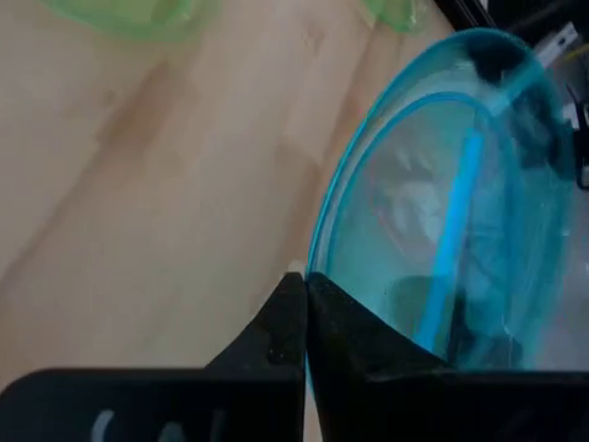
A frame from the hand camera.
(1) What is the Euclidean distance between the spot at pixel [221, 149] and the spot at pixel [371, 226]?
(a) 78 mm
(b) 151 mm
(c) 40 mm
(d) 294 mm
Solution: b
(2) From this vantage point, how far off is the spot at pixel [127, 346]?
(a) 93 mm
(b) 192 mm
Solution: b
(3) Tell me the distance from the viewpoint to the spot at pixel [152, 172].
(a) 220 mm
(b) 467 mm
(c) 49 mm
(d) 103 mm
Solution: a
(4) What's the depth to the spot at pixel [196, 38]?
(a) 176 mm
(b) 119 mm
(c) 259 mm
Solution: c
(5) please estimate depth for the spot at pixel [221, 149]
(a) 463 mm
(b) 255 mm
Solution: b
(6) depth from camera for the spot at pixel [333, 422]
(a) 217 mm
(b) 370 mm
(c) 74 mm
(d) 127 mm
Solution: c
(7) If I'm looking through this camera, how far away is the spot at pixel [421, 150]?
(a) 140 mm
(b) 198 mm
Solution: a
